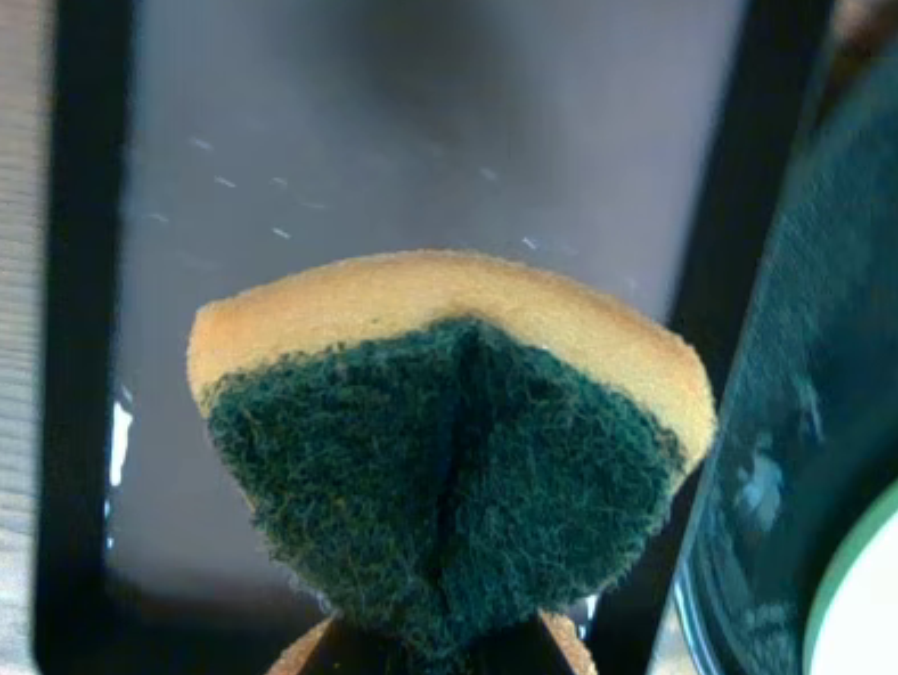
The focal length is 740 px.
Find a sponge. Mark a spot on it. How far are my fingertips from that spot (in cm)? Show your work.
Where the fingertips would meet: at (432, 584), depth ≈ 9.5 cm
Sponge: at (461, 416), depth ≈ 7.4 cm
Ahead = object depth - fingertip depth = 7.4 - 9.5 = -2.1 cm
Right of the fingertips ≈ 0.3 cm
Down from the fingertips ≈ -2.4 cm
Straight-line distance = √(ahead² + right² + down²) = √((-2.1)² + 0.3² + (-2.4)²) = 3.2 cm
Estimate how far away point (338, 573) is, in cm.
7.3
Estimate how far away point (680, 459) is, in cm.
7.6
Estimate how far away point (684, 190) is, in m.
0.230
